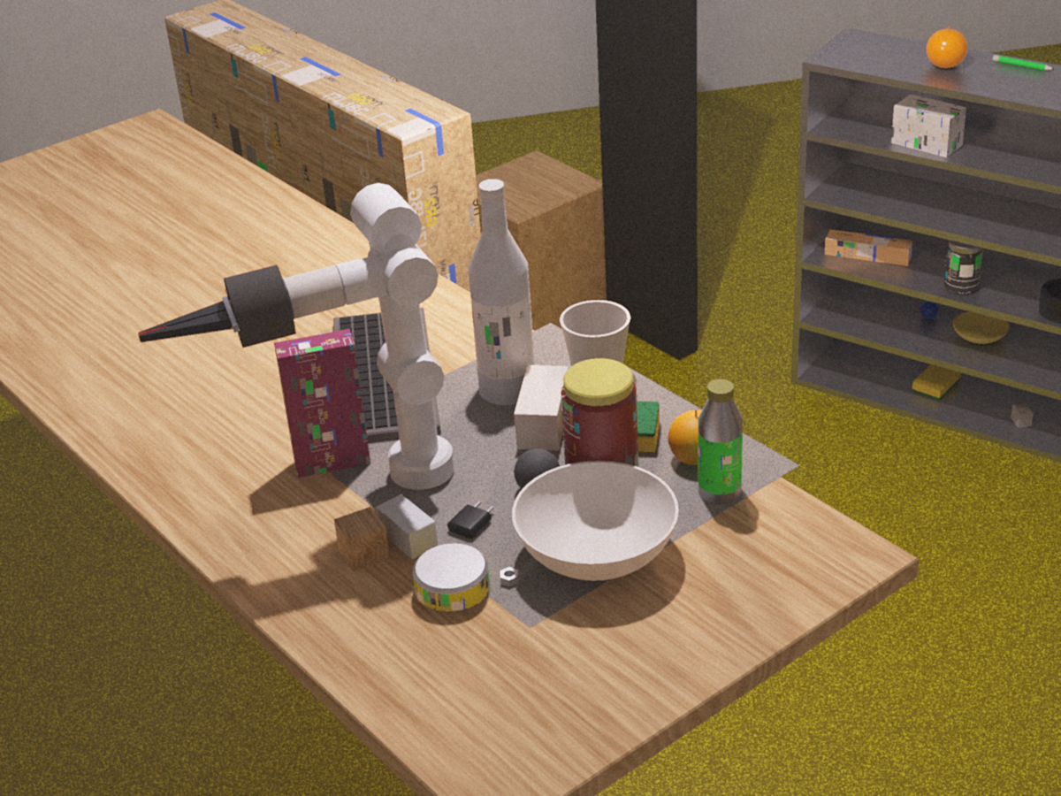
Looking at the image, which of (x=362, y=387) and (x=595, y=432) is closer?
(x=595, y=432)

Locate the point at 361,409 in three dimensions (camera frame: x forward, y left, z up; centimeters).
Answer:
(200.7, 20.7, -1.5)

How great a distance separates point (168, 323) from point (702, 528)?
651mm

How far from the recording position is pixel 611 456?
1.928 metres

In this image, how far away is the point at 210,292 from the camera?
243.9 cm

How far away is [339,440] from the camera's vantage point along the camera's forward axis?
6.638ft

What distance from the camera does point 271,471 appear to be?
205.3 cm

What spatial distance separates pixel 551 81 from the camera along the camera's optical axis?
4941 mm

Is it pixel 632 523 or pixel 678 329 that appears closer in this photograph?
pixel 632 523

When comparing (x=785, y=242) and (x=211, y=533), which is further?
(x=785, y=242)

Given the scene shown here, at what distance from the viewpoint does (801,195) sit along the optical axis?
11.253 feet

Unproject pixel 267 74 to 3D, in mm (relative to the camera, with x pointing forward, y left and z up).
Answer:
(3042, 488, 600)

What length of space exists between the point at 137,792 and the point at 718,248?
2.128 metres

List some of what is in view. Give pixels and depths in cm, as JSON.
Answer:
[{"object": "box", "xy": [540, 409], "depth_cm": 203.5}, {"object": "cup", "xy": [595, 331], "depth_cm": 219.8}]

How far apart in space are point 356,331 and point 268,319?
52.8 cm

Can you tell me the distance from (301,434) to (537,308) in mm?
1868

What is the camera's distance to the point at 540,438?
2045mm

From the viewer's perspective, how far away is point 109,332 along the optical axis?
235.8 centimetres
